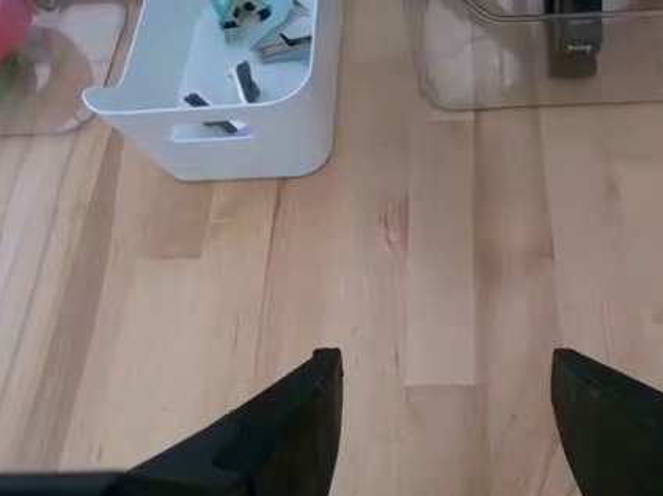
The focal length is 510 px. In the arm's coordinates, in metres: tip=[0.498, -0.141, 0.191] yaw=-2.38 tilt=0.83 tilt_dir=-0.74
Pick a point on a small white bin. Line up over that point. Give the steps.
Small white bin: pixel (183, 57)
Where the gripper would land: (450, 479)
Offset right in the picture ≈ -0.193 m
Offset up in the picture ≈ 0.304 m
Picture right, in the arm's axes = (cos(yaw), sin(yaw)) = (cos(-2.38), sin(-2.38)) = (-0.724, -0.690)
Picture up, in the arm's axes = (-sin(yaw), cos(yaw)) = (0.690, -0.724)
Move = offset right × picture right + offset up × picture up = -0.193 × (-0.724, -0.690) + 0.304 × (0.690, -0.724) = (0.349, -0.087) m
Goal = tip + move = (0.498, -0.141) + (0.349, -0.087) = (0.847, -0.228) m
Distance to move = √(0.349² + (-0.087)²) = 0.360 m
Lined up already (within 0.02 m)? 0.360 ≥ 0.02, so no
